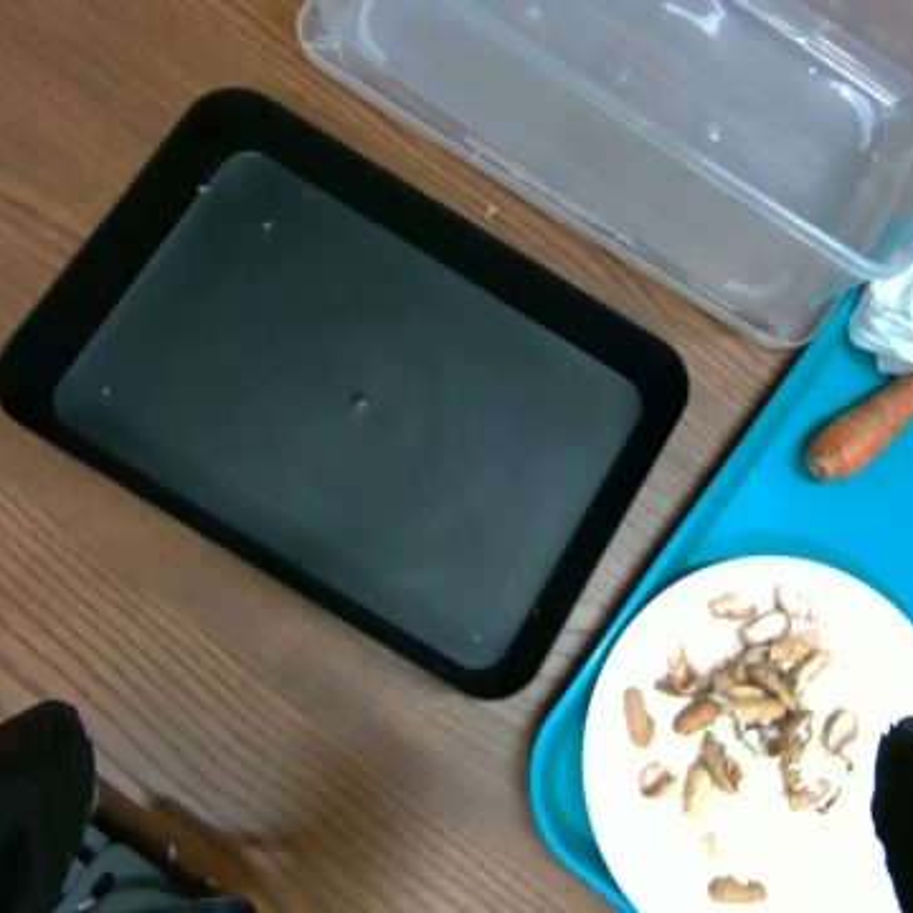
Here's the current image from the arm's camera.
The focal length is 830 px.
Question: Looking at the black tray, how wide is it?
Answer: 0.191 m

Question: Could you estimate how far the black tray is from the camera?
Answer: 0.397 m

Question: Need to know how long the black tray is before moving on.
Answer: 0.277 m

